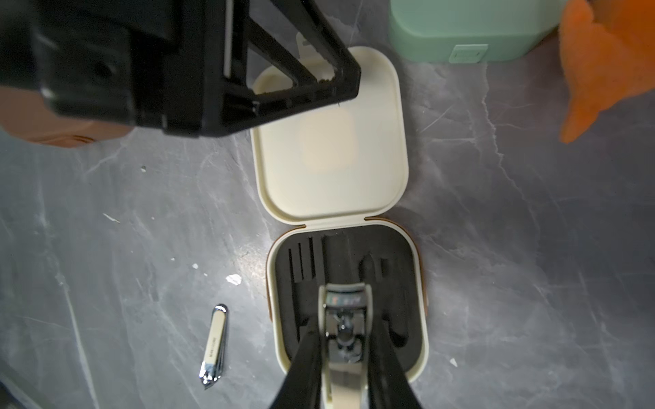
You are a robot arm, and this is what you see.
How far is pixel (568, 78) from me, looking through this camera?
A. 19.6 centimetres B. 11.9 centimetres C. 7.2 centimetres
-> B
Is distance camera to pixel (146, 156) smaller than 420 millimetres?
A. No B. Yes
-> B
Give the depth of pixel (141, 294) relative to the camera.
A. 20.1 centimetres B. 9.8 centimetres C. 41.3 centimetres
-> A
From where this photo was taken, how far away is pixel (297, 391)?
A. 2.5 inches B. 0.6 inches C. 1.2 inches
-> A
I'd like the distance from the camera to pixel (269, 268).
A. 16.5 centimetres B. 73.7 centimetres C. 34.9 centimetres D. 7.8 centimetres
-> A
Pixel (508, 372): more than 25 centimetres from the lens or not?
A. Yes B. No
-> B
